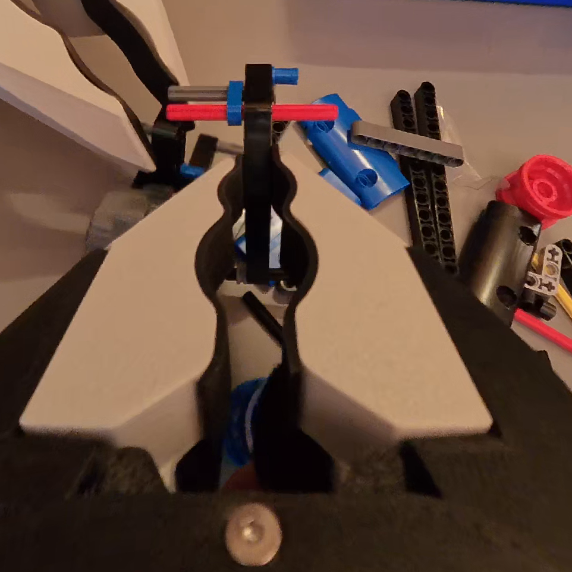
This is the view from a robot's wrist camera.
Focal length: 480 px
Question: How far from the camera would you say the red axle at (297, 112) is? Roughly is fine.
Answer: 13 cm from the camera.

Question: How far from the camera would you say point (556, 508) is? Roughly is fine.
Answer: 6 cm from the camera.

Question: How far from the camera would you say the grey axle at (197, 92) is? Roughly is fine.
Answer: 13 cm from the camera.

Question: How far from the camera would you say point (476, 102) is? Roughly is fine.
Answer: 25 cm from the camera.

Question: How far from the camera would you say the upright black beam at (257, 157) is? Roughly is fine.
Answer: 13 cm from the camera.

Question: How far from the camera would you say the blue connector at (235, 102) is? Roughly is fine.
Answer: 12 cm from the camera.

